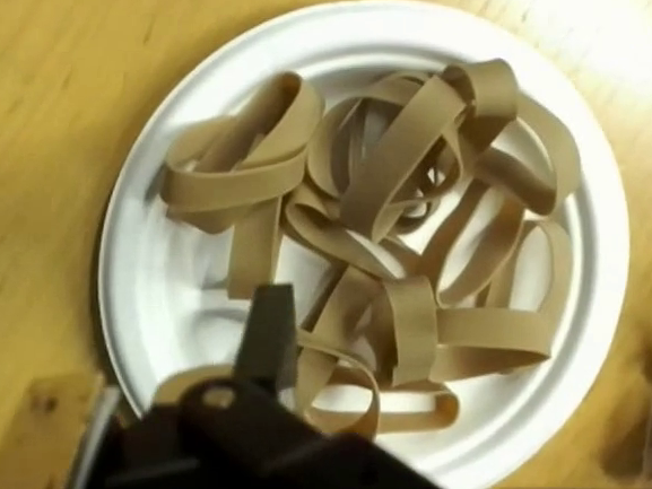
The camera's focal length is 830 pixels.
pixel <581, 405> depth beyond the round white plate at <125, 269>: 4 centimeters.
pixel <457, 1> depth (from camera): 26 centimeters.
more remote of pixel <415, 385> and pixel <257, 430>: Pixel <415, 385>.
estimated depth of pixel <200, 239>: 27 centimeters.
